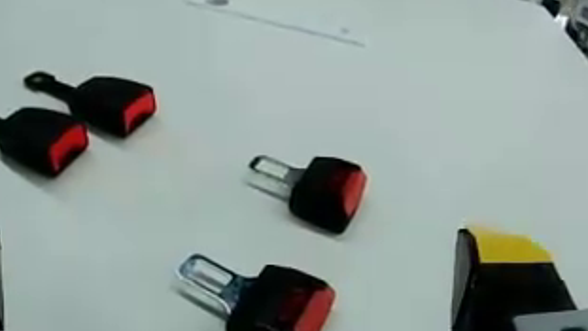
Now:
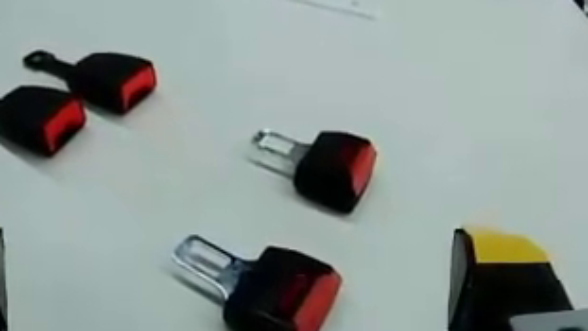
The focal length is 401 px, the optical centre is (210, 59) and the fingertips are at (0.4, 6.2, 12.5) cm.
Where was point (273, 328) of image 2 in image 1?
out of view
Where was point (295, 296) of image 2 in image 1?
[294, 309]
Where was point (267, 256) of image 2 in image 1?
[266, 273]
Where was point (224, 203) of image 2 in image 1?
[221, 224]
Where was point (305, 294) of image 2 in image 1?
[303, 307]
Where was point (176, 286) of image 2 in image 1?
[181, 301]
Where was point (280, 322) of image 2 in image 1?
out of view
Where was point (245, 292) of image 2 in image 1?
[246, 306]
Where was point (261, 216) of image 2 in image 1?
[258, 236]
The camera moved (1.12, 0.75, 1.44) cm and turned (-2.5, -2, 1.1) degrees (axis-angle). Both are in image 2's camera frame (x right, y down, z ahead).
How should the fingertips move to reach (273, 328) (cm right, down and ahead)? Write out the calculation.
Match in image 1: out of view, so can't triangulate
Estimated depth ≈ 15.5 cm
Right of the camera ≈ 2.9 cm
Down from the camera ≈ 12.6 cm
Offset = (right, down, depth) - fingertips = (2.9, 12.6, 15.5) - (0.4, 6.2, 12.5) = (2.5, 6.4, 3.0) cm
Between the fingers? no
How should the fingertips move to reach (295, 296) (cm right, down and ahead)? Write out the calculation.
Match in image 1: (294, 309)
Lens distortion: too large to triangulate
Estimated depth ≈ 16.4 cm
Right of the camera ≈ 4.1 cm
Down from the camera ≈ 11.3 cm
Offset = (right, down, depth) - fingertips = (4.1, 11.3, 16.4) - (0.4, 6.2, 12.5) = (3.7, 5.1, 3.9) cm
Between the fingers? no
